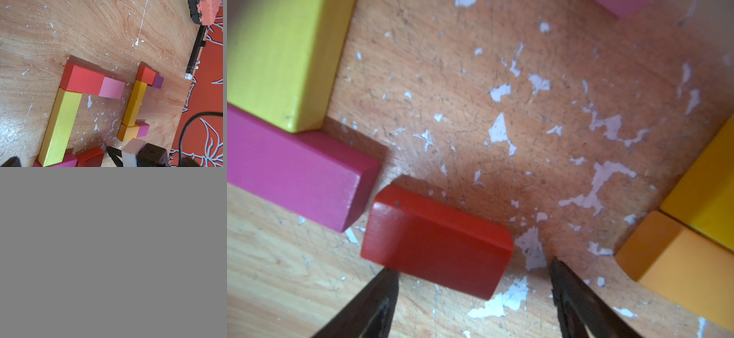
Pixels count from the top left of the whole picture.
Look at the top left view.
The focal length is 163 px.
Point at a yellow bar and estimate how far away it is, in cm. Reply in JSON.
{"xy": [61, 126], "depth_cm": 19.8}
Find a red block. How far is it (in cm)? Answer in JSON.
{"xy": [83, 80], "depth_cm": 20.5}
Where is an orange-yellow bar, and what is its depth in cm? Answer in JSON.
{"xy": [134, 103], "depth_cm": 32.9}
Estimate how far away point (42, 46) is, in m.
0.169
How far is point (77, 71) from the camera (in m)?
0.194
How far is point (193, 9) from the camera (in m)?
0.452
